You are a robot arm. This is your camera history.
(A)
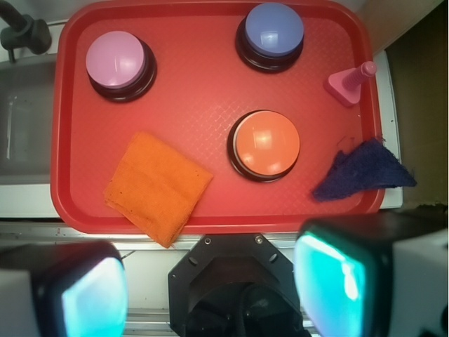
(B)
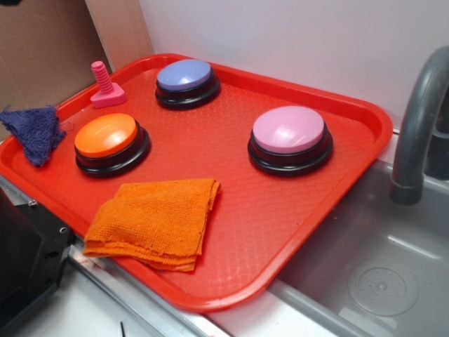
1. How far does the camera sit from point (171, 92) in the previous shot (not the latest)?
290 mm.
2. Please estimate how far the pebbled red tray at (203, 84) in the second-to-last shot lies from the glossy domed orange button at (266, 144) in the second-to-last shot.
114 mm.
